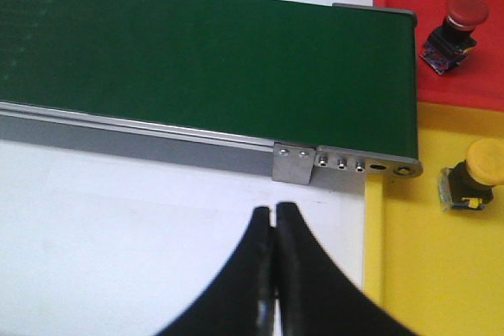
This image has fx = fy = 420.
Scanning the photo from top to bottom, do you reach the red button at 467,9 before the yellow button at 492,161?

Yes

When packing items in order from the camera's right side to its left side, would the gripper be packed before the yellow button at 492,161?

No

